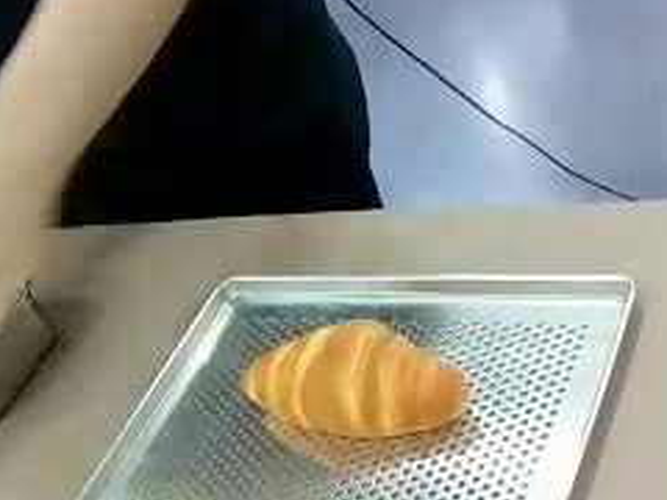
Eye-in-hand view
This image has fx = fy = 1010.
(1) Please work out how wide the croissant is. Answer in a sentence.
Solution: The estimated width of the croissant is 6.6 centimeters.
